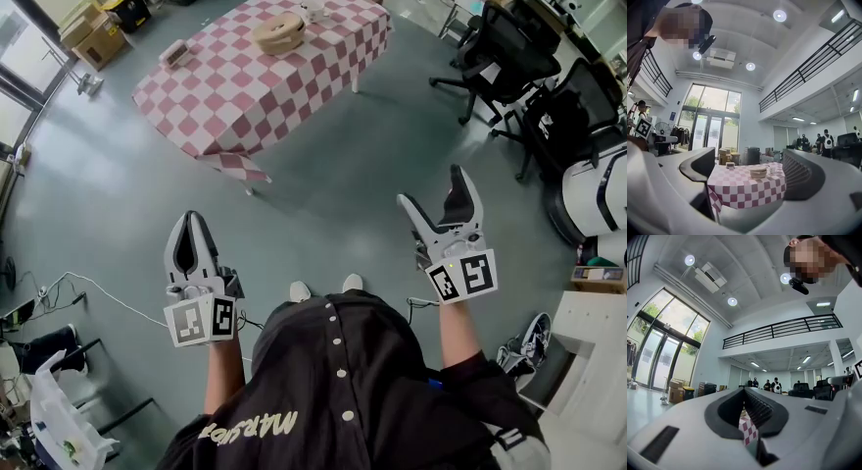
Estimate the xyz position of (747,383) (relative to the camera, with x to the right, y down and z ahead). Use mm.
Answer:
(257, 2996, 6449)

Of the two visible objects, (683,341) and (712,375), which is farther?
(712,375)

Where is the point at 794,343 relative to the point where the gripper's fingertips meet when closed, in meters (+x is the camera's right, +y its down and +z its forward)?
(1.762, -0.391, 2.051)

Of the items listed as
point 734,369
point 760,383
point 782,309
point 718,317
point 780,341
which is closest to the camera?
point 780,341

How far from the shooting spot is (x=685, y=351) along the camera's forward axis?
8.793 feet

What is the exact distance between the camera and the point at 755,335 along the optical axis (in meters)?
3.337

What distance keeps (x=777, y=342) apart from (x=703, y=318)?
14.283ft

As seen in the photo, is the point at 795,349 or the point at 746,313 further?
the point at 746,313

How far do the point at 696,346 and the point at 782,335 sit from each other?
414.7cm

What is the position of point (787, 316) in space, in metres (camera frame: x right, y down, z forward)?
(2.076, -1.744, 2.798)

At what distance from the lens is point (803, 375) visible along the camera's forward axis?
5415 millimetres

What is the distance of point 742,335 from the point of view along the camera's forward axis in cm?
389.7

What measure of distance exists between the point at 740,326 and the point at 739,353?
2.081m

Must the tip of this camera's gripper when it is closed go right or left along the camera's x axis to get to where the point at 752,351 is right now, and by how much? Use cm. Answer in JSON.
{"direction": "right", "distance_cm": 32.1}

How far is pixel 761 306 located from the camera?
372.4 cm

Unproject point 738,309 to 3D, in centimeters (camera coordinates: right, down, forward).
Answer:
(-40.0, -308.1, 455.4)

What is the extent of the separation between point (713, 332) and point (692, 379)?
9.641ft

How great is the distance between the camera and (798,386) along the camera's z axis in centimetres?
109.7

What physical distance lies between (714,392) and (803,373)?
7613mm

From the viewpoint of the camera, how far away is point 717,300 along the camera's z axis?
375.4 cm

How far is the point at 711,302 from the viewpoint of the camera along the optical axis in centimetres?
361.6

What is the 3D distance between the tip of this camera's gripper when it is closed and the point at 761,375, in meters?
7.765

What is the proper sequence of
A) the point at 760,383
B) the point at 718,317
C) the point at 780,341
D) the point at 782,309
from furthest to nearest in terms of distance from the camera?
the point at 760,383 > the point at 718,317 > the point at 782,309 > the point at 780,341

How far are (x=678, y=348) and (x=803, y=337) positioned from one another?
5.117 metres

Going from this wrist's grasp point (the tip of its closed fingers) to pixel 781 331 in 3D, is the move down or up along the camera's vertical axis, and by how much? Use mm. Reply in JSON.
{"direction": "up", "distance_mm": 989}

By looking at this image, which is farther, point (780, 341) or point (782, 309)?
point (782, 309)

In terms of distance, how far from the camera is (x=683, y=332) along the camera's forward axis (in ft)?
8.713
